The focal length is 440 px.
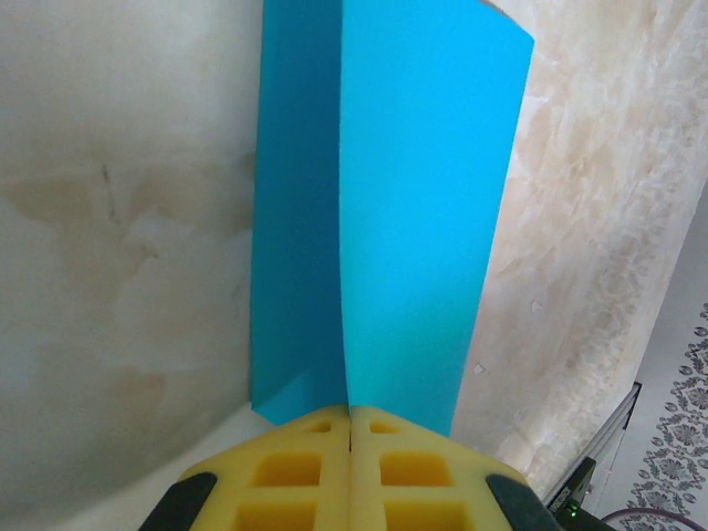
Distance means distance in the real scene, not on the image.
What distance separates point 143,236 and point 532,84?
0.454ft

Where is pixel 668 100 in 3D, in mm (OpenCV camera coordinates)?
(210, -110, 280)

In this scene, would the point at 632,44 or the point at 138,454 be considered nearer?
the point at 138,454

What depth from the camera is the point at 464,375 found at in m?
0.183

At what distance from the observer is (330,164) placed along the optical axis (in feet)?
0.261

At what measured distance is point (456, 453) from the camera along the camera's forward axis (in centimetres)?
7.1

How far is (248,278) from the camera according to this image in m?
0.091

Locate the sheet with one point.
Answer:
(420, 199)

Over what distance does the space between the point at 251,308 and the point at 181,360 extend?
17 millimetres

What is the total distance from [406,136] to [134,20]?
2.16 inches

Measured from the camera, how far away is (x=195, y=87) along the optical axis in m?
0.072

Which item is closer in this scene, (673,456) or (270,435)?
(270,435)

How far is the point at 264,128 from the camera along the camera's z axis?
82 millimetres

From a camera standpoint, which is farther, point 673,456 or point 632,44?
point 673,456

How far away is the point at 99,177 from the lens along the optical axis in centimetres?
6.6

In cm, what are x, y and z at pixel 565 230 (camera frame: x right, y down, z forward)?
(11.0, -1.9, 21.8)

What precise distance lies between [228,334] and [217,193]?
1.19 inches

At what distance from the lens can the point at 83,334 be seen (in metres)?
0.071
